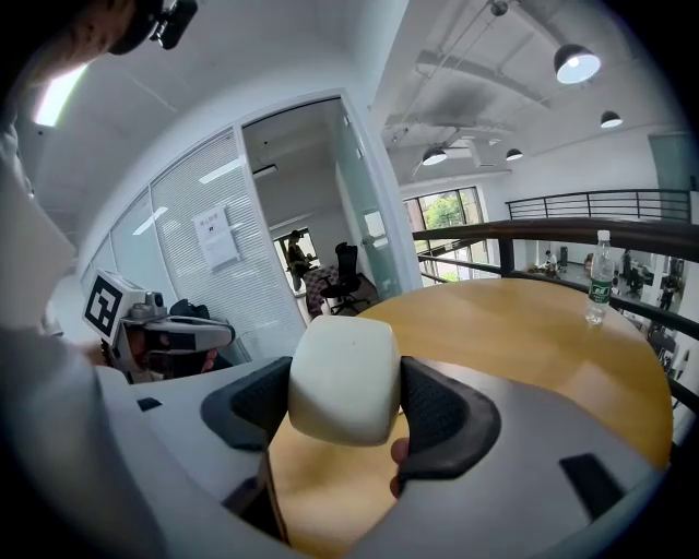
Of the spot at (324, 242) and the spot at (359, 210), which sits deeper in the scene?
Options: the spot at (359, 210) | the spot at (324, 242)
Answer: the spot at (324, 242)
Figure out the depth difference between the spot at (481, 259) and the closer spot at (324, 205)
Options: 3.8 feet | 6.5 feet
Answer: 3.8 feet
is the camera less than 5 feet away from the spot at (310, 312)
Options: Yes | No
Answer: No
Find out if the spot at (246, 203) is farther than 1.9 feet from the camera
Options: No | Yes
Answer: Yes
